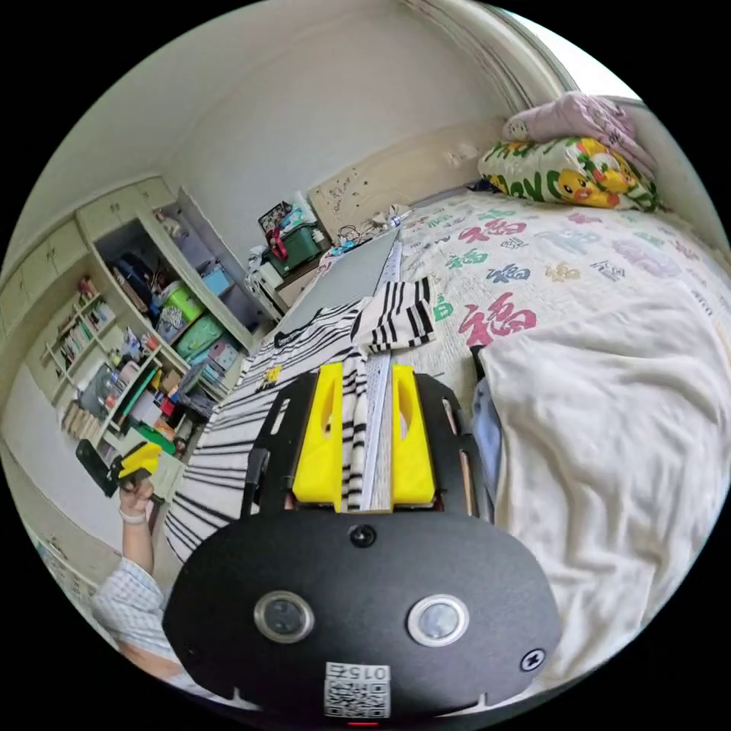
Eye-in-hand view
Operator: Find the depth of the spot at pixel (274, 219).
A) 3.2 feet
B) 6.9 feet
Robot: B
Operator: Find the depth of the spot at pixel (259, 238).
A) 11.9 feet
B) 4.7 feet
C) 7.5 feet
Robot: C
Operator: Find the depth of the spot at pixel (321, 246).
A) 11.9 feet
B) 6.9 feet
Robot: B
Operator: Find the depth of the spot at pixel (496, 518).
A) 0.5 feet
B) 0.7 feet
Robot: A
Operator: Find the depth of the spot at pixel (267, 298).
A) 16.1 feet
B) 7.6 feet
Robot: B
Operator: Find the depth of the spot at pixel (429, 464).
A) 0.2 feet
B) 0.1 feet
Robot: A
